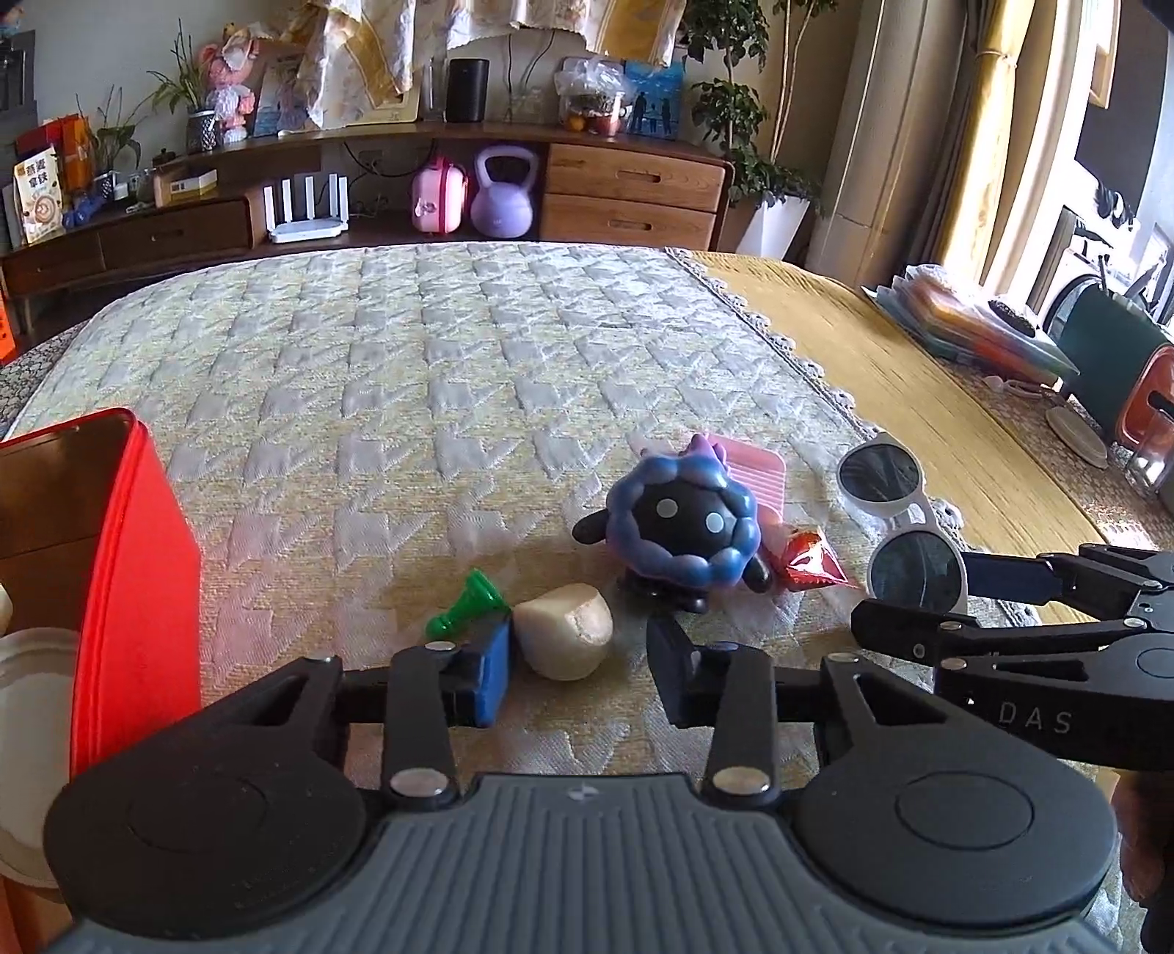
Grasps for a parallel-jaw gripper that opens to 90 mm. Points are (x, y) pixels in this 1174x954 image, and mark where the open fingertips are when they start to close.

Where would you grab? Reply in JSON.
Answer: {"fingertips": [[538, 563], [592, 745]]}

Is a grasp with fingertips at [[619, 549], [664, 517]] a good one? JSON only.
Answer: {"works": false, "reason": "too_narrow"}

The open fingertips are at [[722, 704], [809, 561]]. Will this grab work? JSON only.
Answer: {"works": false, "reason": "misses"}

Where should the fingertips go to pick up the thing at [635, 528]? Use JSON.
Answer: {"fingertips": [[578, 500], [756, 600]]}

